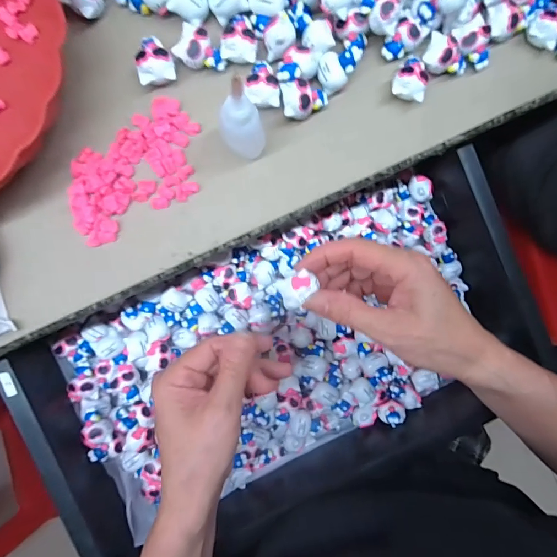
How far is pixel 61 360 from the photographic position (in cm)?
36.4

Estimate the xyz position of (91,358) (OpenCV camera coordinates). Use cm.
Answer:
(-17.9, 7.7, 36.9)

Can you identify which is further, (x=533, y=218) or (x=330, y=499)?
(x=533, y=218)

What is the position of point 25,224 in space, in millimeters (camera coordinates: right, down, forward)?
(-184, -39, 285)

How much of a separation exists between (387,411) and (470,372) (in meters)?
0.150

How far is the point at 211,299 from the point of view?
1.197ft

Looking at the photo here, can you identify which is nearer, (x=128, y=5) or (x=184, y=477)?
(x=184, y=477)

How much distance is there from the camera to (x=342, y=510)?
30.5cm

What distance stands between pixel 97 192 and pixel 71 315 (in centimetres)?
9.3

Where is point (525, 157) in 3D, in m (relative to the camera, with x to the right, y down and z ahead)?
(0.312, -0.153, 0.466)

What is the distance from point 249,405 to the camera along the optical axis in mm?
360

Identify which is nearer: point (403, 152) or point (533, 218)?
point (403, 152)

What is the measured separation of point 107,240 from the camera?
0.927ft

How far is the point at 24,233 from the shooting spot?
28.5 centimetres

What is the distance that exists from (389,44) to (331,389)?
0.969 ft

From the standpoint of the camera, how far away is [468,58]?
0.961 feet

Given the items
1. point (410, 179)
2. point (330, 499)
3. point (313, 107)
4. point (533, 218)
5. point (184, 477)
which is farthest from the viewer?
point (533, 218)

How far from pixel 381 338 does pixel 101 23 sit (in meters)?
0.298

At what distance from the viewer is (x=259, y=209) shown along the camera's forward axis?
0.298 meters

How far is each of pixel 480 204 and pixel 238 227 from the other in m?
0.223

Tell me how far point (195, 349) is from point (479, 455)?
357 mm

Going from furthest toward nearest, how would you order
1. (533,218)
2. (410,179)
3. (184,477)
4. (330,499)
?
(533,218)
(410,179)
(330,499)
(184,477)

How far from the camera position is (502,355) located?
0.230 metres
